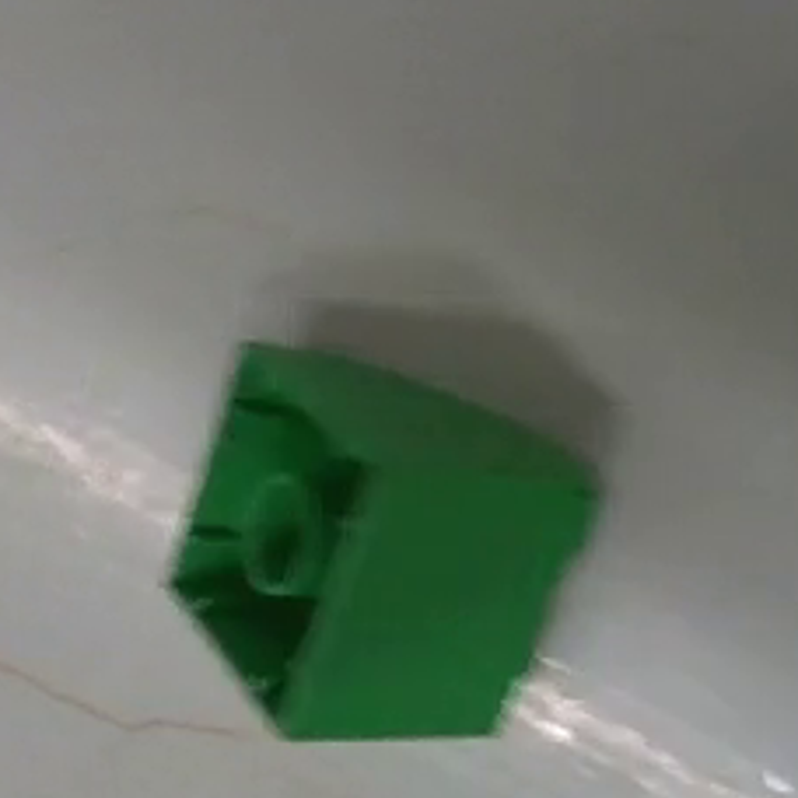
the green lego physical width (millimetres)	41
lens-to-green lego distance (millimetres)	131
